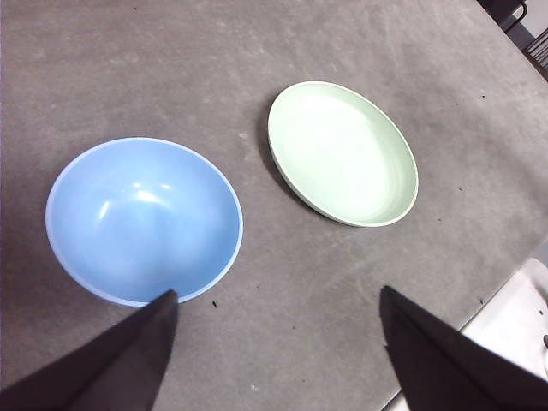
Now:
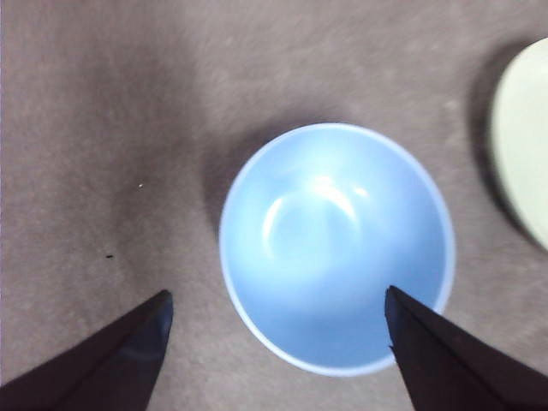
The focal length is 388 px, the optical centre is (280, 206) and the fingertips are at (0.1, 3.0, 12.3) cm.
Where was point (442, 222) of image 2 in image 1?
[235, 203]
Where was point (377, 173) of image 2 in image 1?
[184, 175]
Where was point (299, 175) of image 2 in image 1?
[120, 183]
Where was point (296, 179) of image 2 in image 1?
[119, 186]
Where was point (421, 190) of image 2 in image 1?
[218, 184]
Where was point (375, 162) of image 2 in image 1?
[180, 166]
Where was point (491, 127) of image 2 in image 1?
[269, 143]
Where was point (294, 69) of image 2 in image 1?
[111, 121]
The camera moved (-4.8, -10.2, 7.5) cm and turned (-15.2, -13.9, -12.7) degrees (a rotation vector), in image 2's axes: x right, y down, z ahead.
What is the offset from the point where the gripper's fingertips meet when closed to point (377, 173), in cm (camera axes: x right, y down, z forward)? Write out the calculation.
In image 1: (184, 175)
Lens distortion: small
Without the rotation = (184, 175) rotated by (15.2, 13.9, 12.7) degrees = (298, 58)
Parallax in y = 58 − 173 = -115 px
Pixels from centre = 58 − 206 = -148 px
Depth = (focal length × move down − pixels from centre × move ahead) ÷ parallax = (388 × (-10.2) − (-148) × 7.5) ÷ (-115) = (-3957.6 − (-1110)) ÷ (-115) = -2847.6 ÷ (-115) = 24.8 cm
Right of the camera = (x − centre x) × depth ÷ focal length = (377 − 280) × 24.8 ÷ 388 = 6.2 cm
Down from the camera = (y − centre y) × depth ÷ focal length = (173 − 206) × 24.8 ÷ 388 = -2.1 cm
From the fingertips = (right, down, depth) − fingertips = (6.2, -2.1, 24.8) − (0.1, 3.0, 12.3) = (6.1, -5.1, 12.5) cm
If I closed now, would that point be between the fingertips? no
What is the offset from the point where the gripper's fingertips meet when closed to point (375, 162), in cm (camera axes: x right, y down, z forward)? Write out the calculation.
In image 1: (180, 166)
Lens distortion: small
Without the rotation = (180, 166) rotated by (15.2, 13.9, 12.7) degrees = (296, 48)
Parallax in y = 48 − 162 = -114 px
Pixels from centre = 48 − 206 = -158 px
Depth = (focal length × move down − pixels from centre × move ahead) ÷ parallax = (388 × (-10.2) − (-158) × 7.5) ÷ (-114) = (-3957.6 − (-1185)) ÷ (-114) = -2772.6 ÷ (-114) = 24.3 cm
Right of the camera = (x − centre x) × depth ÷ focal length = (375 − 280) × 24.3 ÷ 388 = 5.9 cm
Down from the camera = (y − centre y) × depth ÷ focal length = (162 − 206) × 24.3 ÷ 388 = -2.8 cm
From the fingertips = (right, down, depth) − fingertips = (5.9, -2.8, 24.3) − (0.1, 3.0, 12.3) = (5.8, -5.8, 12.0) cm
If I closed now, would that point be between the fingertips? no
